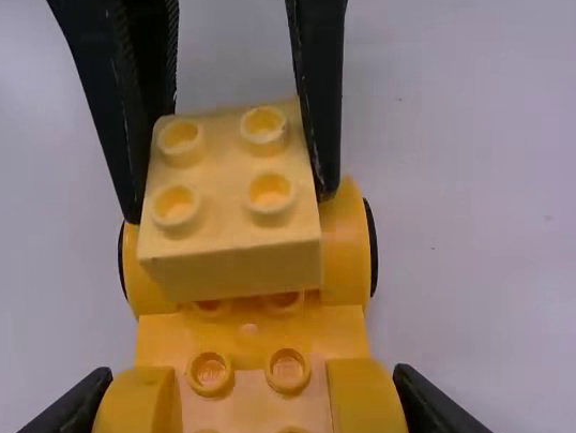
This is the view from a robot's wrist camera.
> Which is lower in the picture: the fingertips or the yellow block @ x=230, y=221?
the fingertips
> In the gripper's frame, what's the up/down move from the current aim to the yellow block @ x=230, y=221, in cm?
up 4
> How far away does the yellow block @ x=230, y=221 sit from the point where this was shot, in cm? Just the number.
8
